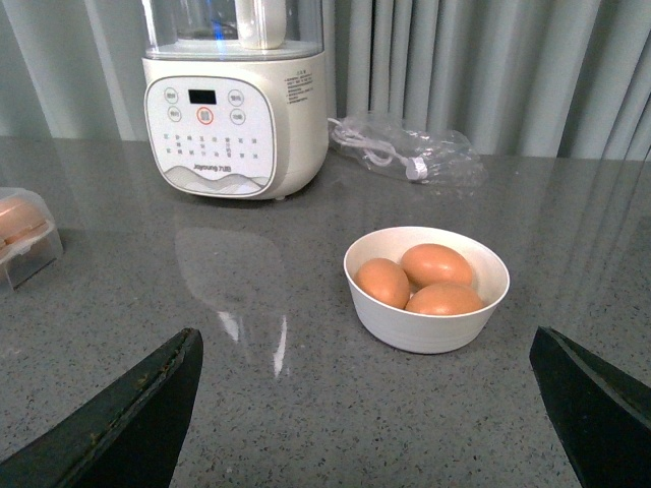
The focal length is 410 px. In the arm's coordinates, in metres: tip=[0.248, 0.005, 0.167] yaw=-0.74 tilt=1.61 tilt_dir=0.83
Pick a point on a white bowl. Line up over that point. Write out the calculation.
White bowl: at (427, 325)
Going straight down, the gripper lands: below the image
Offset right in the image ~ 0.052 m
Offset up in the image ~ 0.126 m
Image right, in the arm's axes = (cos(yaw), sin(yaw)) = (cos(-0.74), sin(-0.74)) = (0.738, -0.674)
Image up, in the arm's axes = (-sin(yaw), cos(yaw)) = (0.674, 0.738)
Move = offset right * image right + offset up * image up = 0.052 * (0.738, -0.674) + 0.126 * (0.674, 0.738) = (0.123, 0.058) m
Target = tip + move = (0.248, 0.005) + (0.123, 0.058) = (0.371, 0.063) m
Length of the move = sqrt(0.123**2 + 0.058**2) = 0.136 m
Lined up before moving (within 0.02 m)? 0.136 >= 0.02, so no
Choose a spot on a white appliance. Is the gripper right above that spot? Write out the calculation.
White appliance: at (236, 116)
Going straight down, the gripper lands: below the image
Offset right in the image ~ -0.105 m
Offset up in the image ~ 0.357 m
Image right, in the arm's axes = (cos(yaw), sin(yaw)) = (cos(-0.74), sin(-0.74)) = (0.738, -0.674)
Image up, in the arm's axes = (-sin(yaw), cos(yaw)) = (0.674, 0.738)
Move = offset right * image right + offset up * image up = -0.105 * (0.738, -0.674) + 0.357 * (0.674, 0.738) = (0.163, 0.334) m
Target = tip + move = (0.248, 0.005) + (0.163, 0.334) = (0.411, 0.339) m
Length of the move = sqrt(0.163**2 + 0.334**2) = 0.372 m
Lined up (within 0.02 m)? 0.372 >= 0.02, so no
